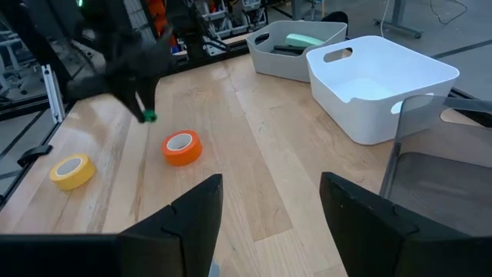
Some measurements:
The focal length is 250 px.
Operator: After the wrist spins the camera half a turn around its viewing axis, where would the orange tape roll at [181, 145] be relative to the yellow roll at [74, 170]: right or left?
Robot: Left.
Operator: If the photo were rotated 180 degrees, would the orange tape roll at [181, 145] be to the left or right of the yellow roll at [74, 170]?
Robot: Left.
